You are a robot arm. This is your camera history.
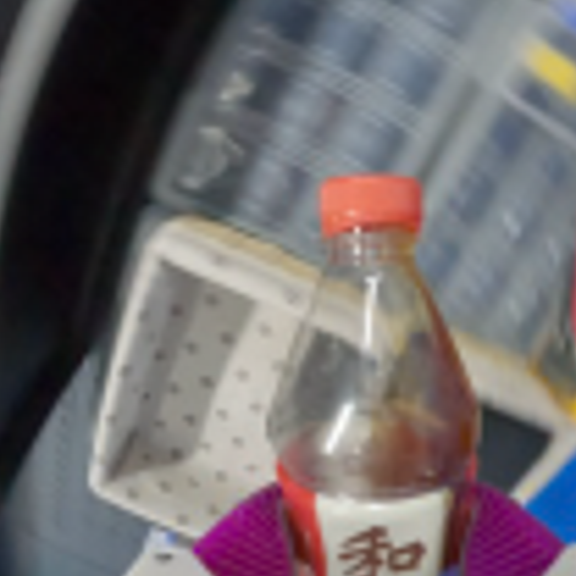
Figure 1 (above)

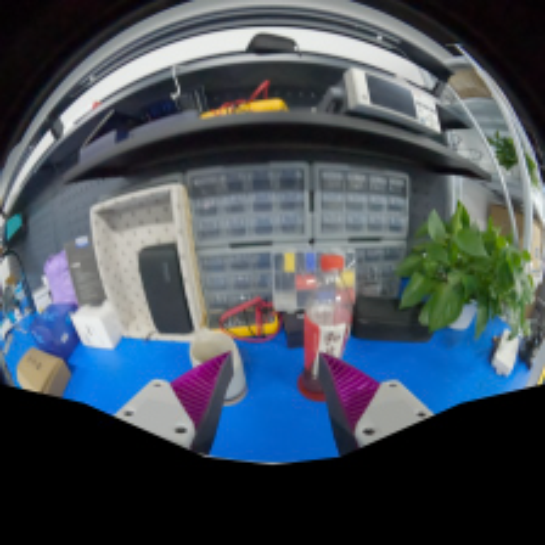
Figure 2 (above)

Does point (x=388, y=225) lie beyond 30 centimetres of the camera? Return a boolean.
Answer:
true
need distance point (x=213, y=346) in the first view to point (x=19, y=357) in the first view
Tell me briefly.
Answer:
It comes to 17.5 centimetres.
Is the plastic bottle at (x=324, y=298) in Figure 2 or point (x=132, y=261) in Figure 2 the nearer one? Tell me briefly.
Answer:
The plastic bottle at (x=324, y=298) in Figure 2 is the nearer one.
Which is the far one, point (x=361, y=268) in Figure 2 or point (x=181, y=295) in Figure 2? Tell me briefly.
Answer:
Point (x=361, y=268) in Figure 2 is further.
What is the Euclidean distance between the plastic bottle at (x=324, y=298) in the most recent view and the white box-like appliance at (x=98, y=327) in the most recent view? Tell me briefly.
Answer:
Around 52.3 centimetres.
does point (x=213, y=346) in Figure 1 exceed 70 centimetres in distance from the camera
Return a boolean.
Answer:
false
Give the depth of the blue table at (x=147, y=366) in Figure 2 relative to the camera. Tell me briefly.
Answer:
Depth: 36.8 centimetres.
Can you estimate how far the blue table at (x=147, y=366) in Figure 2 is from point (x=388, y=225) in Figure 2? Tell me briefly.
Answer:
Roughly 67.2 centimetres.
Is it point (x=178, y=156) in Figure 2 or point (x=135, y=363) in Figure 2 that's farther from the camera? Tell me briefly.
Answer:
Point (x=178, y=156) in Figure 2, I'd say.
